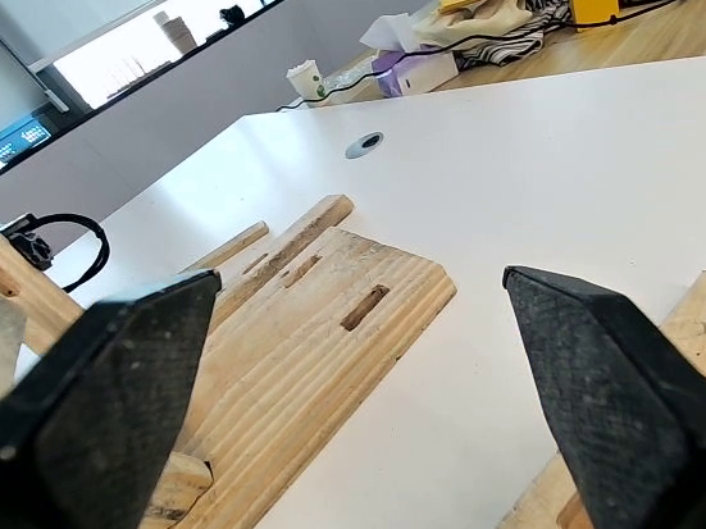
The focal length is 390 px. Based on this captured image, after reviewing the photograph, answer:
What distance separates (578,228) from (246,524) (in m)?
0.250

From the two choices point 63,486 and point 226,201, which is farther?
point 226,201

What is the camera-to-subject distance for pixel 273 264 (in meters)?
0.355

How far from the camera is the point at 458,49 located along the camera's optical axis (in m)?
0.565

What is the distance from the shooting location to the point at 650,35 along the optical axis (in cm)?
39.2

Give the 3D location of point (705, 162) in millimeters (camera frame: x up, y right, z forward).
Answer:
(61, 211, 229)

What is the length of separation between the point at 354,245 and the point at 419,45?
43.3 cm

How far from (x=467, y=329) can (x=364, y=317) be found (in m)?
0.060

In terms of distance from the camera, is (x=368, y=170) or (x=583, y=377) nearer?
(x=583, y=377)

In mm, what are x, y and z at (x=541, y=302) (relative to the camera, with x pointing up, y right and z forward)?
(-8, 40, 83)

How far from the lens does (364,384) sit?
0.222 metres

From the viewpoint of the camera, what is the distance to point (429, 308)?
24.0cm

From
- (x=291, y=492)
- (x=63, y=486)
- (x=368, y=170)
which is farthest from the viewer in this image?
(x=368, y=170)

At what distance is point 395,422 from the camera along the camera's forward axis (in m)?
0.204

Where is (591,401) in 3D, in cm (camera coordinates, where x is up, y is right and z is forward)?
(-2.3, 4.1, 6.6)

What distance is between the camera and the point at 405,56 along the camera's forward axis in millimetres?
588

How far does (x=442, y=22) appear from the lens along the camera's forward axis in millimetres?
550

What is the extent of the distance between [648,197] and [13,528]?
0.967ft

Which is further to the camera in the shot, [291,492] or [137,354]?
[291,492]

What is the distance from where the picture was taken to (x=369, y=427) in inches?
8.21

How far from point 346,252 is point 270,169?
16.17 inches

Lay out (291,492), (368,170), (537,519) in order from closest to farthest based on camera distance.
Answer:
(537,519)
(291,492)
(368,170)

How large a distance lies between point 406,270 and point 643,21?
0.432 meters
